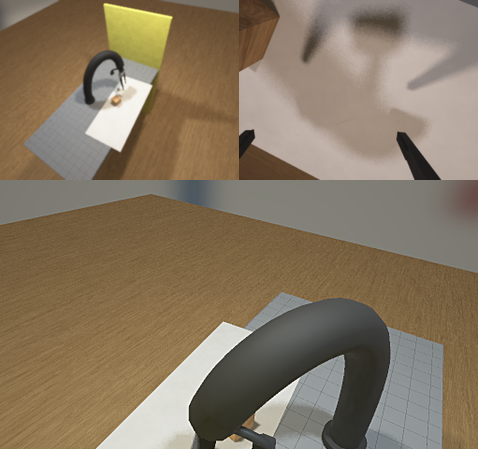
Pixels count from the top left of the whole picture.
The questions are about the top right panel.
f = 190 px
Work out how far the spot at pixel x=257, y=145 is from the spot at pixel x=441, y=160. Give it in cm. A rough figure will do. Answer: 28 centimetres
The spot at pixel x=317, y=33 and the spot at pixel x=418, y=21: distance (cm)? A rough figure will do. Answer: 9 centimetres
Check: the spot at pixel x=317, y=33 nearer than 7.6 centimetres to camera? Answer yes or no. Answer: No
If you stretched a string from the spot at pixel x=459, y=135 straight to the spot at pixel x=364, y=173, how long would it be (cm)? A rough figure will do. Answer: 14 centimetres
From the camera's point of view, which is nearer: the spot at pixel x=418, y=21 or the spot at pixel x=364, y=173? Answer: The spot at pixel x=418, y=21
